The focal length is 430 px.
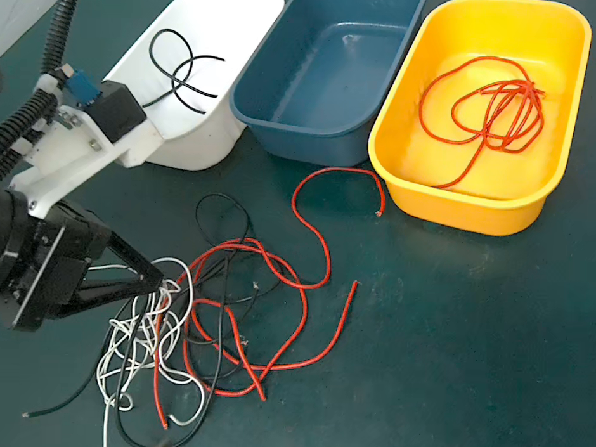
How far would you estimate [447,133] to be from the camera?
1.381ft

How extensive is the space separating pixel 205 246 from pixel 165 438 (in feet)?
0.536

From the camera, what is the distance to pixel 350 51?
0.540 m

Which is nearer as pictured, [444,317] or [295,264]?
[444,317]

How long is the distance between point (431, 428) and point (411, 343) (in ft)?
0.197

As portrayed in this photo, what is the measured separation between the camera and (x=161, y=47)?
0.584 meters

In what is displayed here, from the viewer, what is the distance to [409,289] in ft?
1.163

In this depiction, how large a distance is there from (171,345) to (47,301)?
133 mm

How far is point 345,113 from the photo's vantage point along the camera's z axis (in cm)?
48.3

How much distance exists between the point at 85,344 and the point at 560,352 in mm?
412

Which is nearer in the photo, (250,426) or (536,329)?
(536,329)

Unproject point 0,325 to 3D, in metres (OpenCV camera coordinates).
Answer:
(-0.280, 0.093, 0.484)

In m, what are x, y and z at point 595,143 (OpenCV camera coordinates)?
(0.285, -0.072, 0.362)

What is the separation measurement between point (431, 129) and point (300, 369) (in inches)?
10.16

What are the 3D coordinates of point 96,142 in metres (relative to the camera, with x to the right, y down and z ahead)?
(-0.122, -0.048, 0.298)

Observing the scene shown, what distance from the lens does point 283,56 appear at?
51.7cm

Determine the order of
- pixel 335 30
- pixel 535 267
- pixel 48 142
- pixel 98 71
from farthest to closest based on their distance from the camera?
pixel 98 71 → pixel 335 30 → pixel 535 267 → pixel 48 142

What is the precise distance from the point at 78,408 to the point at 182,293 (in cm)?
11.7

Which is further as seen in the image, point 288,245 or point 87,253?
point 288,245

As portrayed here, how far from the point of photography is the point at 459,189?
38.3 cm

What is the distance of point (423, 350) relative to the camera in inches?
12.78

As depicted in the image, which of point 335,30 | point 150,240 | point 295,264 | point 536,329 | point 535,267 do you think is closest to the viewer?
point 536,329

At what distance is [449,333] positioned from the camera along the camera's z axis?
32.4cm
